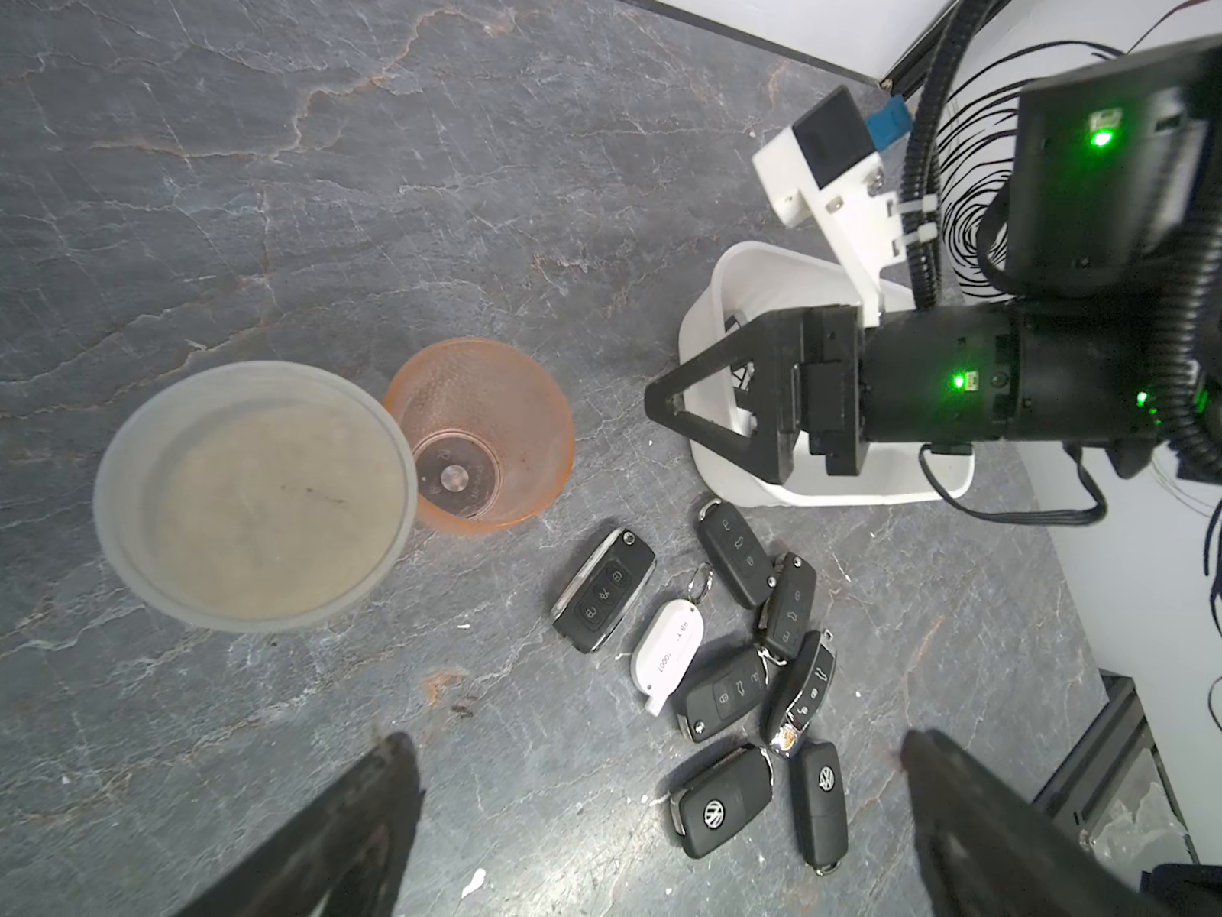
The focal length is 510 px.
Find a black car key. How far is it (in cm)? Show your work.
Position in the image: (719, 800)
Edge pixels: (676, 831), (771, 767)
Span in pixels = √((771 - 676)² + (831 - 767)²) = 115 px
Real span ≈ 6.6 cm
Distance = focal length × real span / span in pixels = 510 × 6.6 / 115 = 29.3 cm
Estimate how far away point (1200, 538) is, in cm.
51.4
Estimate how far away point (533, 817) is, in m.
0.250
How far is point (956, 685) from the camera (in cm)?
43.4
